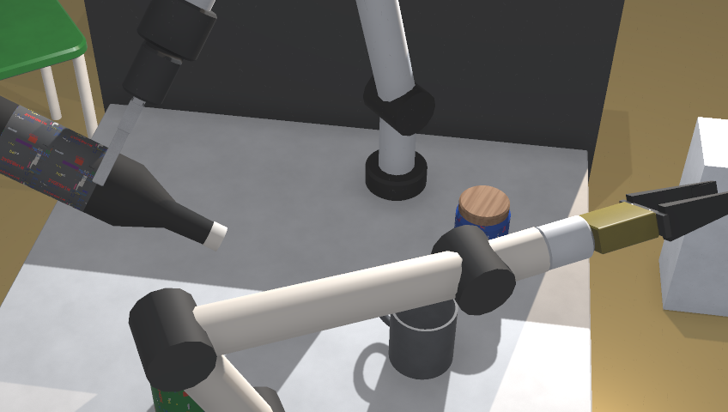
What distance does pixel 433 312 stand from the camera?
50.50 inches

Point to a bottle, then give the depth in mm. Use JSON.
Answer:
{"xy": [75, 169], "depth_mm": 1144}

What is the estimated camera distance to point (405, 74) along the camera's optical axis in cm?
136.5

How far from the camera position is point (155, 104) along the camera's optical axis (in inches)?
43.86

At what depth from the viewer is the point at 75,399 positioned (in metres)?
1.228

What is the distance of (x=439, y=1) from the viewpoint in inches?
57.08

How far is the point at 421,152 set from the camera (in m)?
1.571

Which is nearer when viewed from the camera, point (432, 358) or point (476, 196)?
point (432, 358)

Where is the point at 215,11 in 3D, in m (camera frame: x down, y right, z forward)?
(-0.274, -0.209, 1.513)

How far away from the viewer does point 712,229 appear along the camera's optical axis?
90.71 inches

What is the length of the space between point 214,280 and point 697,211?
2.041 feet

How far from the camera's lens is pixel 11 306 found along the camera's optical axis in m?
1.334

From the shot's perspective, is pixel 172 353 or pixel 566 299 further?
pixel 566 299

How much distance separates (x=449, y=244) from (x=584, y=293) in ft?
1.348

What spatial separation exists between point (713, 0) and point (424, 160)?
7.743ft

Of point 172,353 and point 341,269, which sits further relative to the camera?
point 341,269

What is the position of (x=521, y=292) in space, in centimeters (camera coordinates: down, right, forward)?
(11.0, 20.0, 136.3)

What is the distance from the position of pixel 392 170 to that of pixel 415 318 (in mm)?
258
